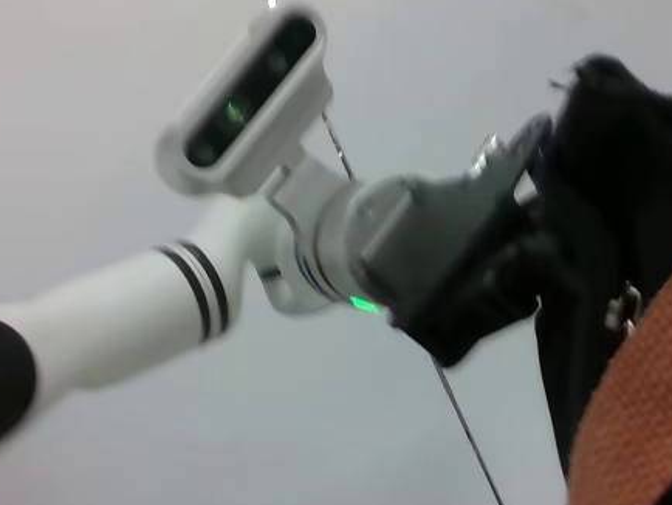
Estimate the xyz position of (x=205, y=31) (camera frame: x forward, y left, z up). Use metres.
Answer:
(0.808, 0.108, 0.184)

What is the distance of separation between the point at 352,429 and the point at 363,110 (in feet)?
0.89

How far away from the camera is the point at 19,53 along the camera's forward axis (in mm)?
803

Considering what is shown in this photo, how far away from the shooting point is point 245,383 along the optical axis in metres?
0.79

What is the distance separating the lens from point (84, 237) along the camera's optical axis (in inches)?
31.45

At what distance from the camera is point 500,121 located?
80.8 centimetres

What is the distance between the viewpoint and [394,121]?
0.81m

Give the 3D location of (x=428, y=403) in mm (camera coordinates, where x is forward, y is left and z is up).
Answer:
(793, -79, -129)

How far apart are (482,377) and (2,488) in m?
0.41

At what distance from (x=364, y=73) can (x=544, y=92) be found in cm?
15.6

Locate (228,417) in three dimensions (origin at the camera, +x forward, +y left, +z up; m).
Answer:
(0.791, 0.090, -0.139)

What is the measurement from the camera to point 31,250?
79.7cm

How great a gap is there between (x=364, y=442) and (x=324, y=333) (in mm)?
98

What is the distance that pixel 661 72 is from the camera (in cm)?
81.1

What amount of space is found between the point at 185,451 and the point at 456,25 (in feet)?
1.40

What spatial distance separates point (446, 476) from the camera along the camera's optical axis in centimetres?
78.8

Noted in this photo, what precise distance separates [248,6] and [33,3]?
0.17 meters

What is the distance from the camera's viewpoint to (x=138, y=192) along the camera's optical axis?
802 millimetres
